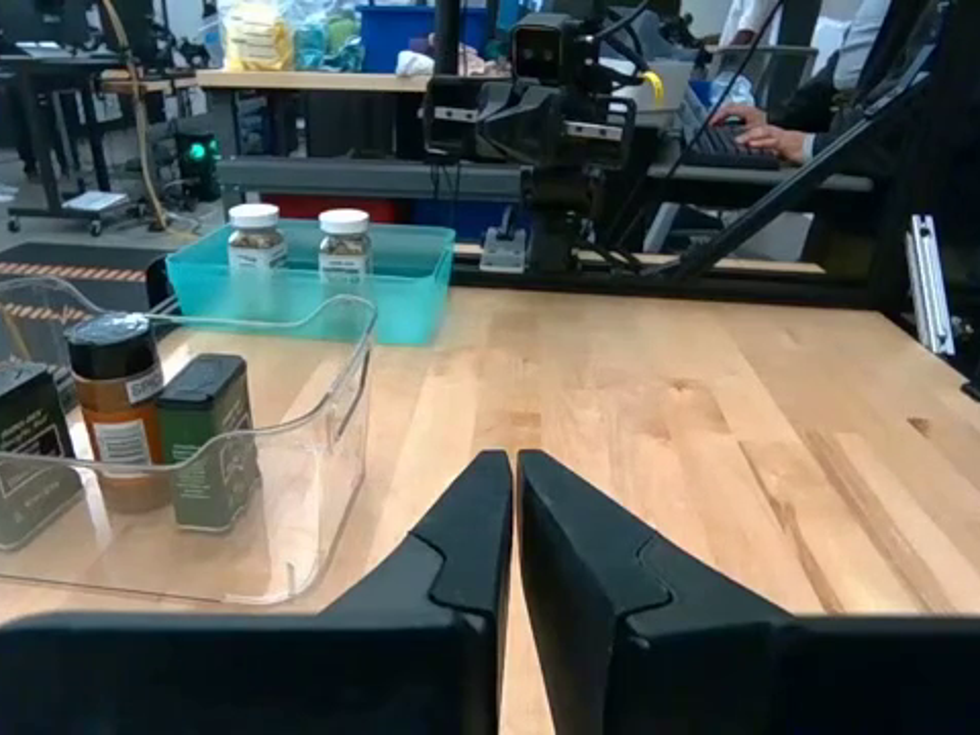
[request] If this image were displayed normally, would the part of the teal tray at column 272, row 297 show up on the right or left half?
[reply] left
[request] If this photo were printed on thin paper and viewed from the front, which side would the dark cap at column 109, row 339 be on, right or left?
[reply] left
